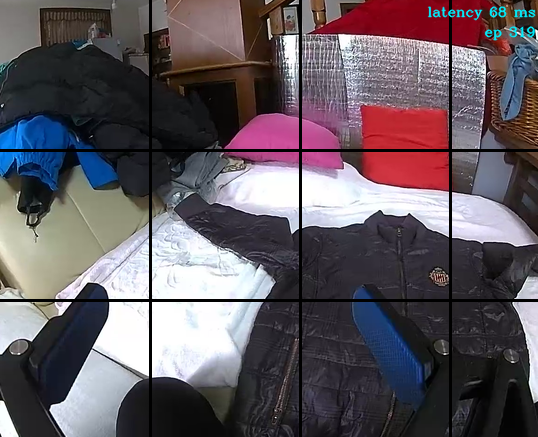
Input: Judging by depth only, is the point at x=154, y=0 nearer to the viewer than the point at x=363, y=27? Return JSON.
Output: {"value": false}
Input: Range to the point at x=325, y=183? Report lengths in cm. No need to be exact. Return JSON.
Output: {"value_cm": 89}
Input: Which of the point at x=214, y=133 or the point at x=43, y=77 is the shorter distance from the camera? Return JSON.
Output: {"value": "point at x=43, y=77"}
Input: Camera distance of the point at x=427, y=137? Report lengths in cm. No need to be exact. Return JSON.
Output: {"value_cm": 102}
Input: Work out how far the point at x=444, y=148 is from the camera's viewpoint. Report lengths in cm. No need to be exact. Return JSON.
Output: {"value_cm": 100}
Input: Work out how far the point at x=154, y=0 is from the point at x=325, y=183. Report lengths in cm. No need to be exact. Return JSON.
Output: {"value_cm": 493}
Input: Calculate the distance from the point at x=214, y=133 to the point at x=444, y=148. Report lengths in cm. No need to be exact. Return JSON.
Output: {"value_cm": 93}
